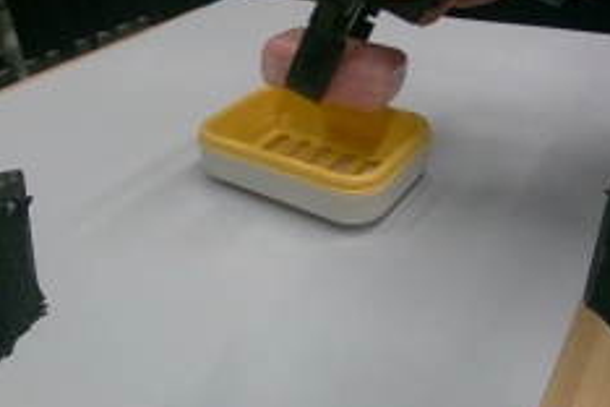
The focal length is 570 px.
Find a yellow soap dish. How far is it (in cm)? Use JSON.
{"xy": [353, 178], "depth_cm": 30.0}
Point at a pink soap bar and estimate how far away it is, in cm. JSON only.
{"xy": [371, 71], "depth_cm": 31.3}
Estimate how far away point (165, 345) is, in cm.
25.9
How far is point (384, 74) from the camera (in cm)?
31.1
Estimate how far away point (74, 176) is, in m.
0.394
